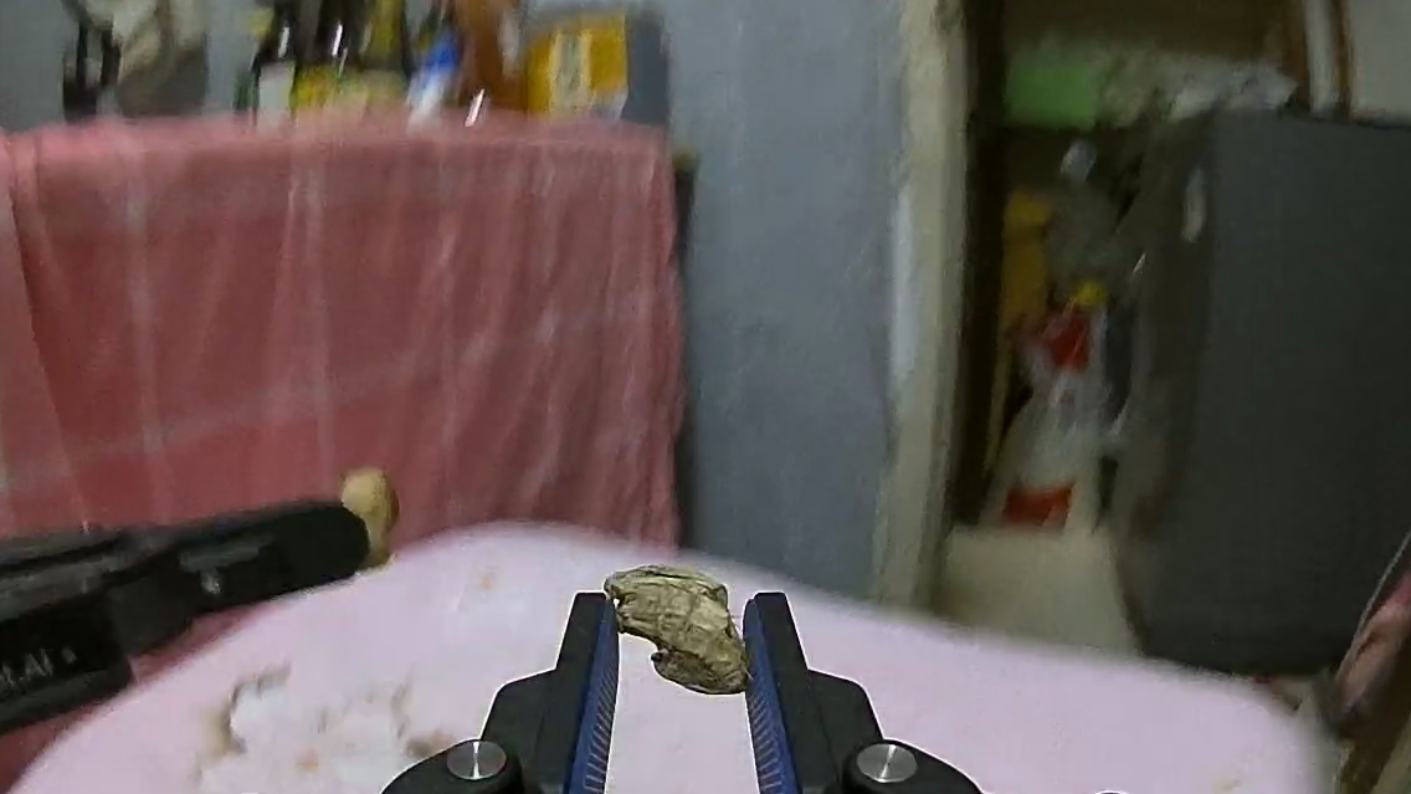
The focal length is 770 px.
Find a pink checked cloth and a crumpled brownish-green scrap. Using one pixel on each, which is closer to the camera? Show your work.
Pink checked cloth: at (278, 312), depth ≈ 35.1 cm
Crumpled brownish-green scrap: at (683, 626), depth ≈ 11.8 cm
Comparison: 11.8 < 35.1
Closer to the camera: crumpled brownish-green scrap
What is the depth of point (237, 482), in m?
0.34
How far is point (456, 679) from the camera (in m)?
0.30
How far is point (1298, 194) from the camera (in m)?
0.71
